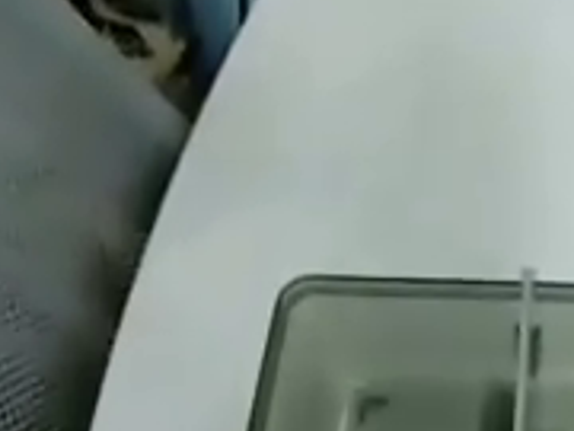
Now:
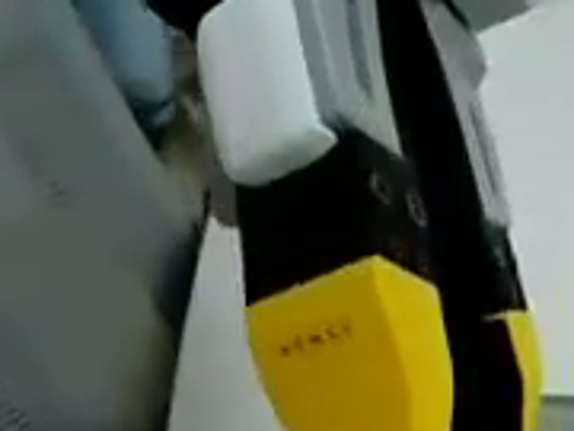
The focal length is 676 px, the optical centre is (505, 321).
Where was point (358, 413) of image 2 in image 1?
moved
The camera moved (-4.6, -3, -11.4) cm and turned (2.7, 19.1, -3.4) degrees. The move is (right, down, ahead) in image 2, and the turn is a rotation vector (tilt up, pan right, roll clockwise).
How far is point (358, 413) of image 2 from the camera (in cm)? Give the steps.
In image 1: it moved, so can't triangulate
Estimated depth ≈ 9.2 cm
